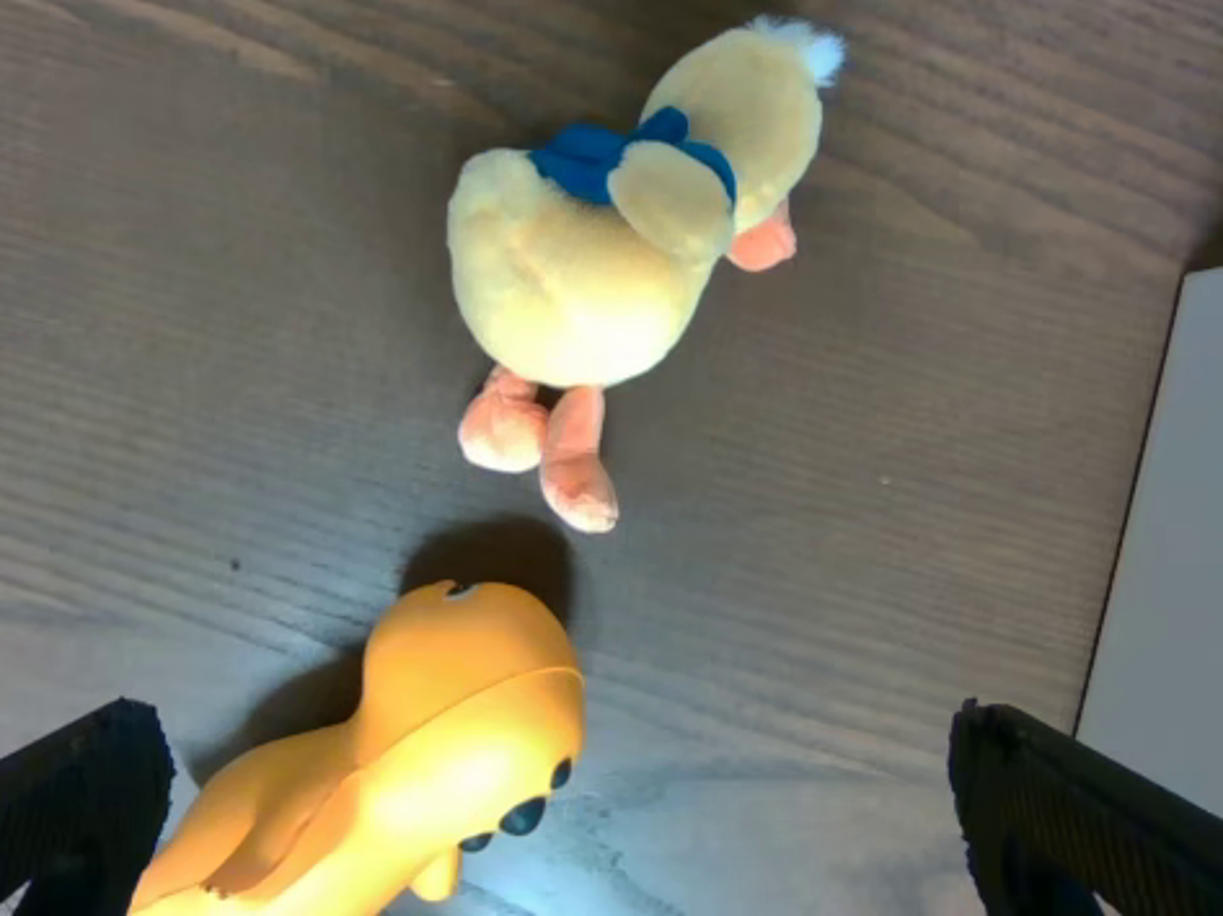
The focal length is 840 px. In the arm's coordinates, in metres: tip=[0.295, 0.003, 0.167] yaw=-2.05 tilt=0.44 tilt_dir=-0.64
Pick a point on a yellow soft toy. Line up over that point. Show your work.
Yellow soft toy: at (601, 218)
Spot straight below the gripper: (506, 545)
Offset right in the image ≈ 0.021 m
Offset up in the image ≈ 0.088 m
Image right, in the arm's axes = (cos(yaw), sin(yaw)) = (cos(-2.05), sin(-2.05)) = (-0.461, -0.887)
Image up, in the arm's axes = (-sin(yaw), cos(yaw)) = (0.887, -0.461)
Move = offset right * image right + offset up * image up = 0.021 * (-0.461, -0.887) + 0.088 * (0.887, -0.461) = (0.068, -0.059) m
Goal = tip + move = (0.295, 0.003) + (0.068, -0.059) = (0.363, -0.056) m
Distance to move = sqrt(0.068^2 + (-0.059)^2) = 0.090 m
Already lined up (within 0.02 m)? 0.090 >= 0.02, so no
